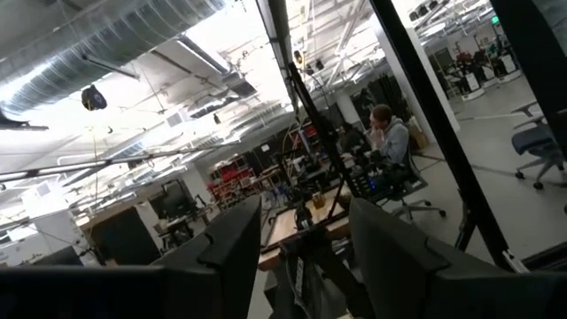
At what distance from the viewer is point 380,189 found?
2732 mm

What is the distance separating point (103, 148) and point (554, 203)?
245.48 inches

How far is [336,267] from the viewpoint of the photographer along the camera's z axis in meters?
0.661

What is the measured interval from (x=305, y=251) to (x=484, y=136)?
15.852 feet

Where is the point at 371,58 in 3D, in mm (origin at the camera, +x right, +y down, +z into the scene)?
(1630, -1965, 5412)

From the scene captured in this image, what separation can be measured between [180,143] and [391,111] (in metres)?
4.050

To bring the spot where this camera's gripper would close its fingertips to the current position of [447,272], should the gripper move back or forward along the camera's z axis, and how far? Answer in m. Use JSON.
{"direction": "back", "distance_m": 0.052}

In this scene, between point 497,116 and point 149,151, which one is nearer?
point 497,116

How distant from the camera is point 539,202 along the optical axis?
2584 mm

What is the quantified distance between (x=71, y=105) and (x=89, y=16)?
200.3cm

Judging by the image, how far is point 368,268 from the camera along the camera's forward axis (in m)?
0.089

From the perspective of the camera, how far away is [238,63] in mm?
4594

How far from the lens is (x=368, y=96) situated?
17.585ft

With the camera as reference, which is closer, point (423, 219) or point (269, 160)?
point (423, 219)

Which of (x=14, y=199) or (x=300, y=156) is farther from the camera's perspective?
(x=14, y=199)

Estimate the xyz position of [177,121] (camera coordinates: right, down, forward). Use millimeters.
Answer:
(-2006, -743, 5320)

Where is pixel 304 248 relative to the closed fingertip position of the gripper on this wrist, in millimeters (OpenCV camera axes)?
(27, 152, 455)

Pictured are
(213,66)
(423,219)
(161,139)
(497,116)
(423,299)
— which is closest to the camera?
(423,299)

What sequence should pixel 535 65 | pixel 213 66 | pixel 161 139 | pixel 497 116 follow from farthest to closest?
pixel 161 139, pixel 497 116, pixel 213 66, pixel 535 65

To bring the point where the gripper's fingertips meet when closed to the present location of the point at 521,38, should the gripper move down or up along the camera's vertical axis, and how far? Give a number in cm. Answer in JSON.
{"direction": "up", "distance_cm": 87.1}

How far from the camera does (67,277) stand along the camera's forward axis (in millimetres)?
34

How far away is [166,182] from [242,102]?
7.168ft

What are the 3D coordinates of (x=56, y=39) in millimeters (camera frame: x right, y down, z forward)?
(-1731, -924, 2140)

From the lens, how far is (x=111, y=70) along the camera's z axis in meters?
2.488

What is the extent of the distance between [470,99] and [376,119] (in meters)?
3.444

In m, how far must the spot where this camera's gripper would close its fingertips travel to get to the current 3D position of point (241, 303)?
0.045

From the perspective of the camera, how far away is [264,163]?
18.812 ft
